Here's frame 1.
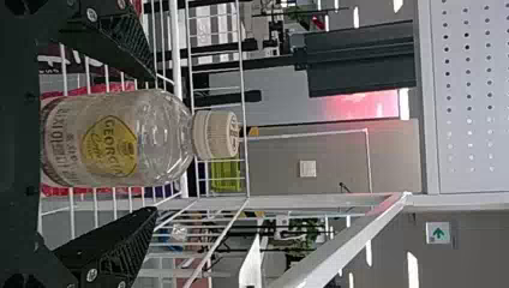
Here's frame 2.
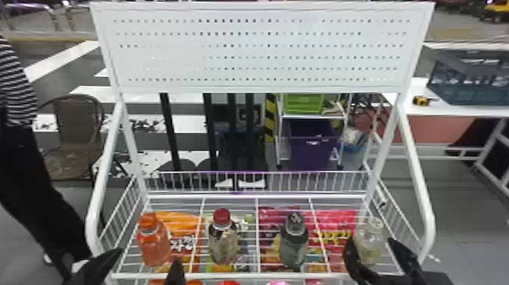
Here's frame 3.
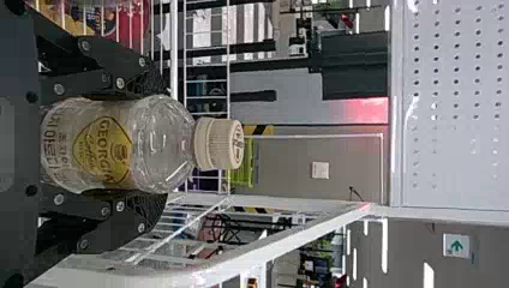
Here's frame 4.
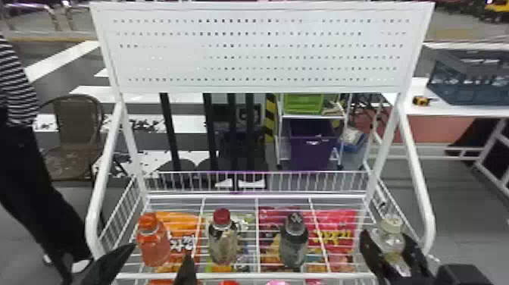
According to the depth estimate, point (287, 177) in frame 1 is 2.0 m from the camera.
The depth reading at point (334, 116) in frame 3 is 2.0 m.
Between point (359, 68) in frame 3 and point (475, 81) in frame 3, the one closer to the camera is point (475, 81) in frame 3.
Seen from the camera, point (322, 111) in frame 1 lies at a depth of 2.0 m.
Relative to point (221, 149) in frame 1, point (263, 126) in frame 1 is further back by 2.0 m.
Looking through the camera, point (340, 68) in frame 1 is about 1.3 m away.
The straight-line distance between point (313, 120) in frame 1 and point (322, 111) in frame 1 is 0.1 m.
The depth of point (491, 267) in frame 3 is 2.2 m.
